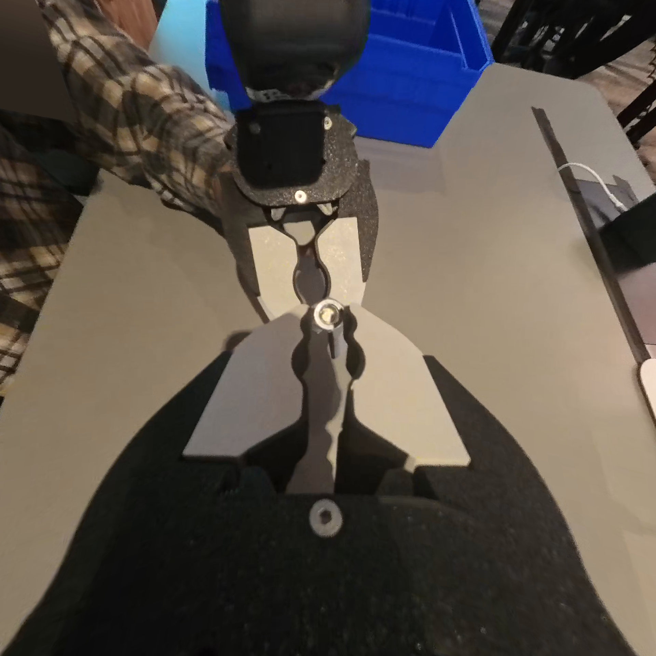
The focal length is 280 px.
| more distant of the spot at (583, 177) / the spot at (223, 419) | The spot at (583, 177) |
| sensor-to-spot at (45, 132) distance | 26.8 cm |
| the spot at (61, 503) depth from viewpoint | 18.1 cm |
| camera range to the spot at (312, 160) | 15.7 cm |
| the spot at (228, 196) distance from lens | 15.9 cm |
